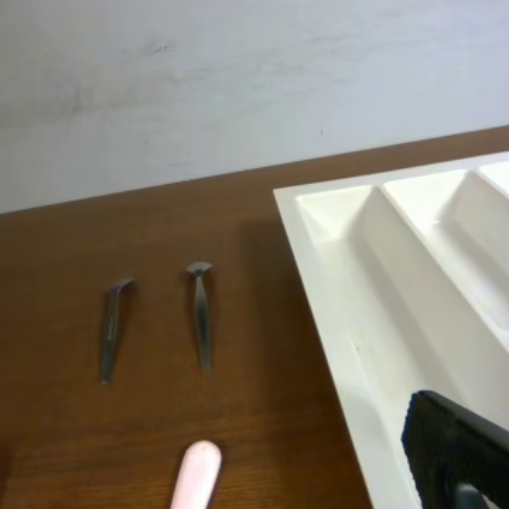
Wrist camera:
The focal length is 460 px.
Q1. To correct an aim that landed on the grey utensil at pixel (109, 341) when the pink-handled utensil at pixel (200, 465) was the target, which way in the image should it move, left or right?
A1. right

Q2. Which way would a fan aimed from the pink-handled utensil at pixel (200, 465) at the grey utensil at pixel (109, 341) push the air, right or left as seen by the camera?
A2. left

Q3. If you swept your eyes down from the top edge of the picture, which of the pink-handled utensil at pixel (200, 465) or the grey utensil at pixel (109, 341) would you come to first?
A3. the grey utensil

